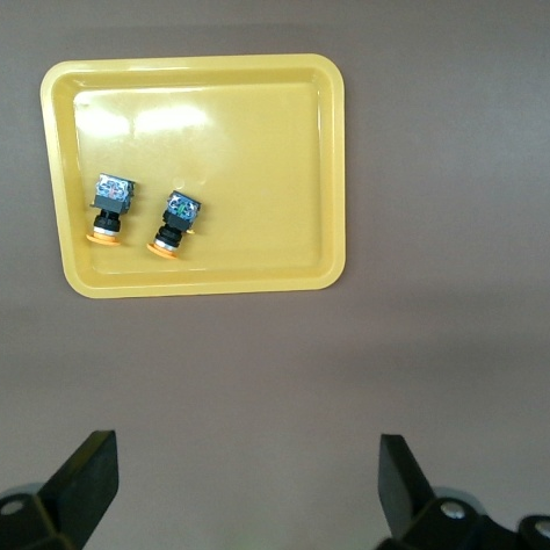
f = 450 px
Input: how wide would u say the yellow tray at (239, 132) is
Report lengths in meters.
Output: It measures about 0.334 meters.
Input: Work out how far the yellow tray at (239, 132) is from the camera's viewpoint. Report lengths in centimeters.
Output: Maybe 53.0 centimeters.
